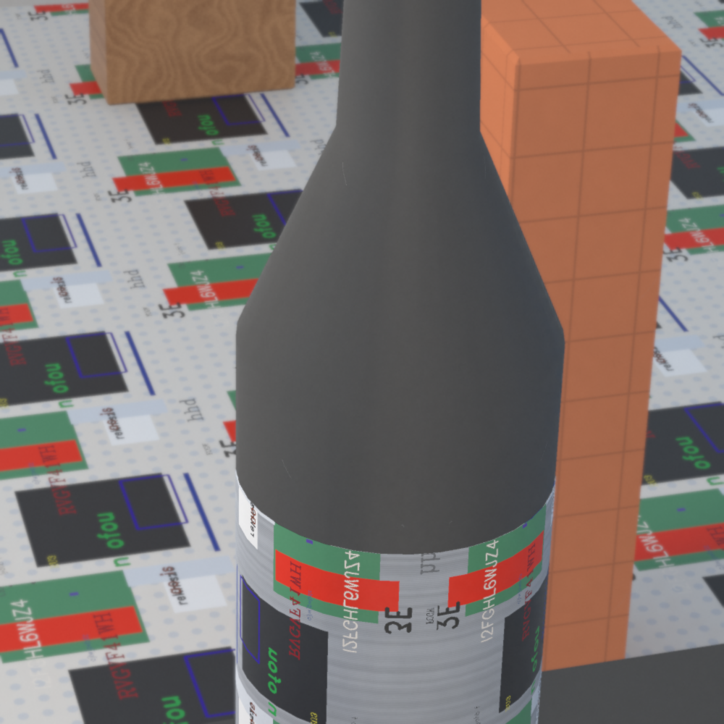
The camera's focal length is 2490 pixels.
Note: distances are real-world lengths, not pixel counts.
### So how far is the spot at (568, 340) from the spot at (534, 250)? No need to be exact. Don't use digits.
Nine centimetres

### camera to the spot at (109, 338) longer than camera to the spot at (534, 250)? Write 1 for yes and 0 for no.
1

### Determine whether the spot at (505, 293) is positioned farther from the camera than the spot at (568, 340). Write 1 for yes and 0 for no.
0

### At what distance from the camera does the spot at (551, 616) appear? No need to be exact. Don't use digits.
Two hundred four centimetres

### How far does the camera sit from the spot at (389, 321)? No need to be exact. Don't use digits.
Fifty-four centimetres

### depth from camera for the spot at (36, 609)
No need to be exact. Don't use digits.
Two hundred nineteen centimetres

